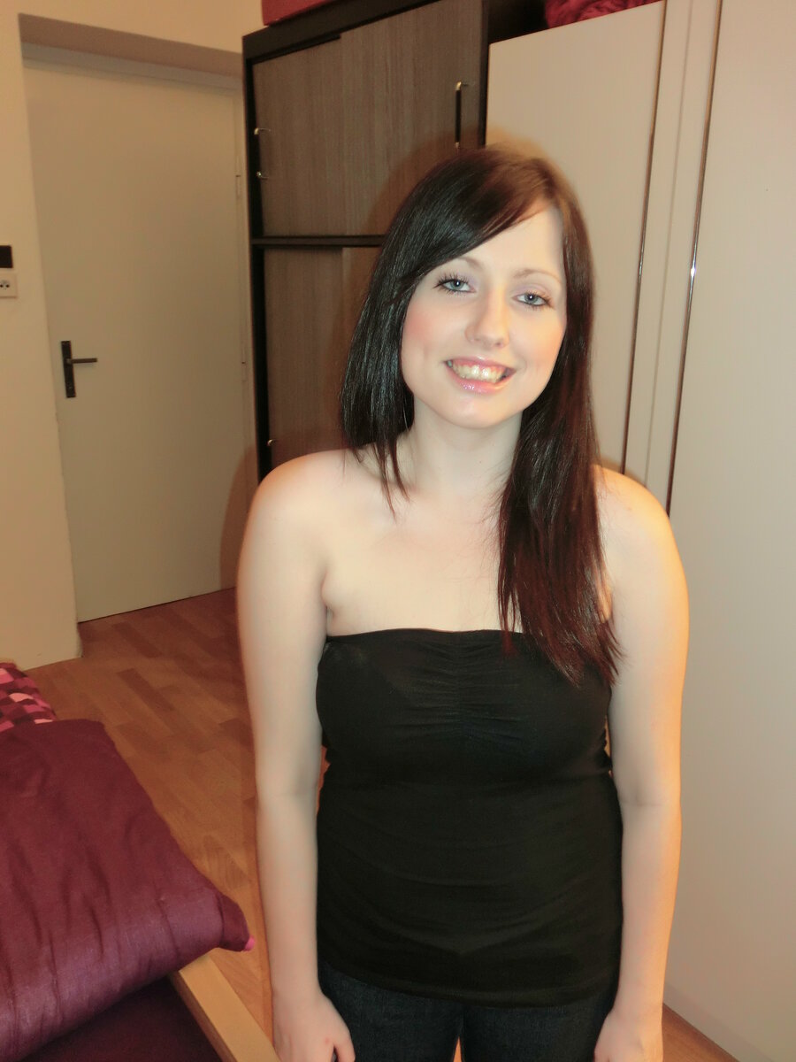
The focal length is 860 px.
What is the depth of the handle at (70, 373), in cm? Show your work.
Edges: (69, 340), (69, 399)
Actual span ≈ 22.9 cm
Span in pixels = 399 − 340 = 59 px
Depth = focal length × actual span ÷ span in pixels = 860 × 22.9 ÷ 59 = 333.8 cm
